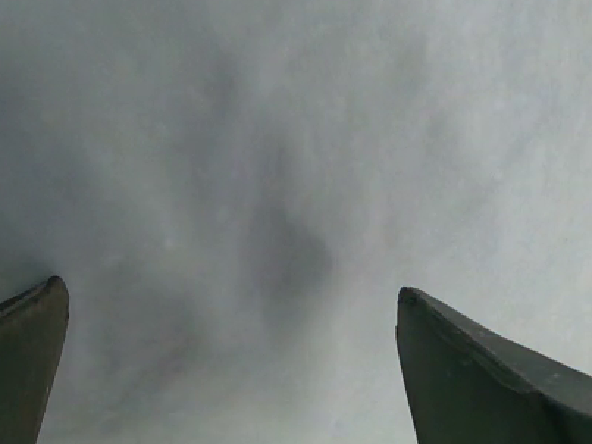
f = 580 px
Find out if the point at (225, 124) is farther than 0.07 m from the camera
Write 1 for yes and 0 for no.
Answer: 1
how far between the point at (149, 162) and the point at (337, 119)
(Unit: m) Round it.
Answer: 0.06 m
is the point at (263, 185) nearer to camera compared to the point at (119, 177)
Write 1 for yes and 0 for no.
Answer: 0
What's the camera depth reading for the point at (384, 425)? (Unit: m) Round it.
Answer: 0.25 m
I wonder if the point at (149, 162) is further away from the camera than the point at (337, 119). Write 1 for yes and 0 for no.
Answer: 0
